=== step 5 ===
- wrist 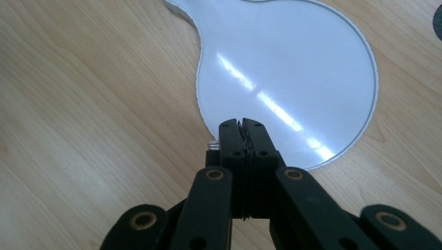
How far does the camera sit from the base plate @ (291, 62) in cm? roughly 22 centimeters
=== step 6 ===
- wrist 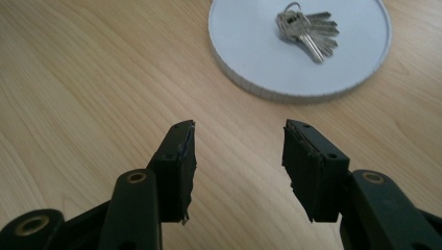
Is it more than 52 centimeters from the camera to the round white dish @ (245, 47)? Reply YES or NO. NO
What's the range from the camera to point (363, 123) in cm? roughly 19 centimeters
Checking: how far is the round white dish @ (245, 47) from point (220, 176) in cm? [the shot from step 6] roughly 12 centimeters
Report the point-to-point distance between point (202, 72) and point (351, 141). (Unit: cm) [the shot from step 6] roughly 14 centimeters
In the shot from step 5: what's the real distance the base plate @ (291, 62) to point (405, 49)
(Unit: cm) roughly 11 centimeters
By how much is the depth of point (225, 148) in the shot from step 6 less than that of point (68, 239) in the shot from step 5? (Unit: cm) 5 centimeters
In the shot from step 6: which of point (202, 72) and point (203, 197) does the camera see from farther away point (202, 72)
